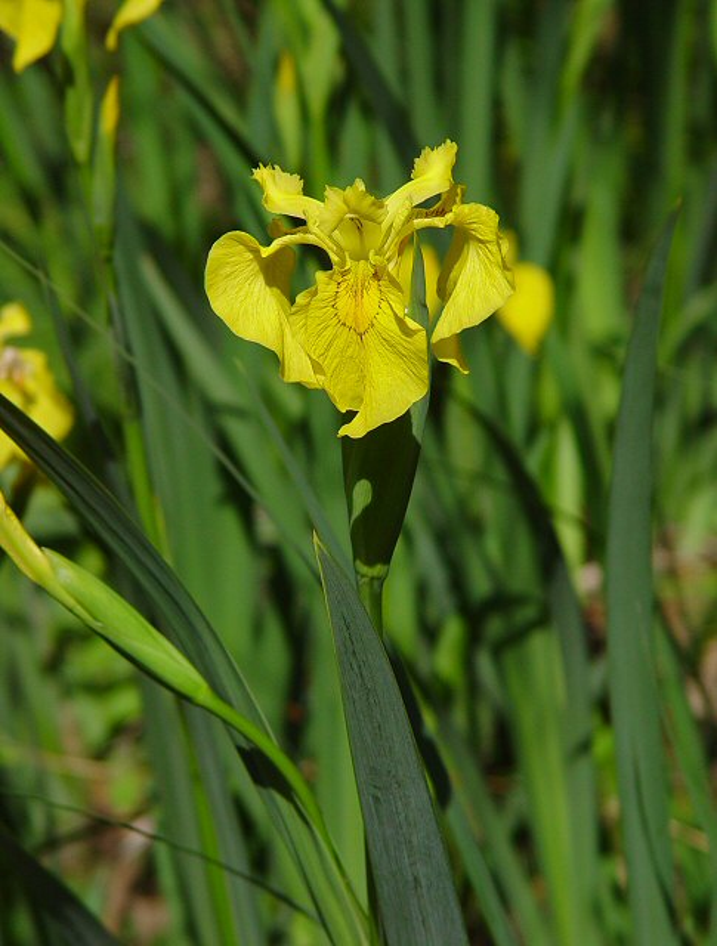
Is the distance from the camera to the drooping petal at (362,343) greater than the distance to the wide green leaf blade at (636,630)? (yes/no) no
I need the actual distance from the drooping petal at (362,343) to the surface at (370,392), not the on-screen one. 1.9 centimetres
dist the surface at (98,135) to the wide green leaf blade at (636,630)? 24.7 centimetres
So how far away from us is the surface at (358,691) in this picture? 46.7 centimetres
